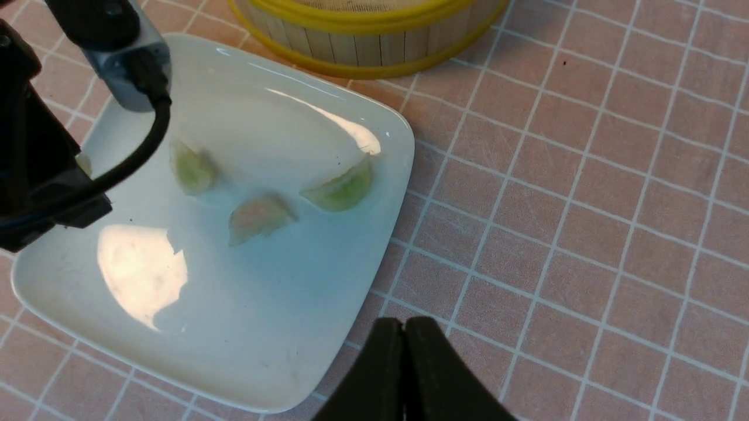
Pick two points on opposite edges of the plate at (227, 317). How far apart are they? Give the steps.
Real size: about 23.9 cm
Opposite edges: (145, 371), (292, 69)
Apparent size = sqrt((292 - 145)^2 + (371 - 69)^2) = 336 px
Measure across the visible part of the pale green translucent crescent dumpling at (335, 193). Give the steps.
Real size: about 4.8 cm
Opposite edges: (315, 205), (372, 174)
Apparent size = sqrt((372 - 315)^2 + (205 - 174)^2) = 65 px
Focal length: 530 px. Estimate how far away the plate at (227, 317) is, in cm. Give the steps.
Depth = focal length * real size / apparent size = 530 * 23.9 / 336 = 37.7 cm
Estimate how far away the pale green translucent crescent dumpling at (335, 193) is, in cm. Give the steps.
Depth = focal length * real size / apparent size = 530 * 4.8 / 65 = 39.1 cm
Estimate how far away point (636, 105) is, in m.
0.41
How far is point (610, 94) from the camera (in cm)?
41.7
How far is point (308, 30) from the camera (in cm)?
37.5
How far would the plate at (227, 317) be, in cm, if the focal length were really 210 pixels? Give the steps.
Depth = focal length * real size / apparent size = 210 * 23.9 / 336 = 14.9 cm
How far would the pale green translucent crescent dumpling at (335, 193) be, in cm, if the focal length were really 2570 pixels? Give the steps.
Depth = focal length * real size / apparent size = 2570 * 4.8 / 65 = 189.8 cm
